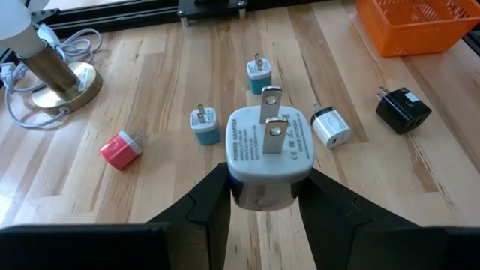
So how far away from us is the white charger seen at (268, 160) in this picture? 7.6 centimeters
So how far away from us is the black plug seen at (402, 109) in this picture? 25.1 centimeters
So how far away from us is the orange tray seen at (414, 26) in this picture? 29.2 centimeters
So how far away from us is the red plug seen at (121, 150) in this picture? 27.1 centimeters
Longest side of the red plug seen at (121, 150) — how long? 5.2 centimeters
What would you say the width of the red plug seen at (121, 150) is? 3.4 centimeters
